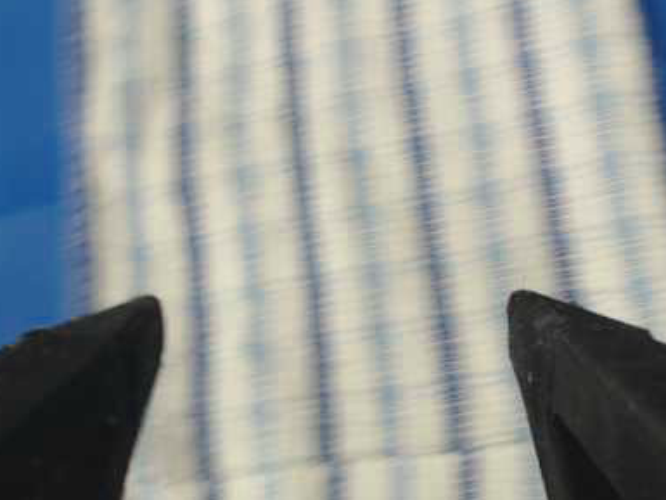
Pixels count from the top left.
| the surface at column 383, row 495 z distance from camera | 22.8 cm |
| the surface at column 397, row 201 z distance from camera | 24.6 cm |
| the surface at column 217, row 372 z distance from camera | 24.5 cm |
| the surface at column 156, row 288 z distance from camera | 25.4 cm |
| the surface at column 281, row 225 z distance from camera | 25.1 cm |
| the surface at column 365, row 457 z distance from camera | 23.1 cm |
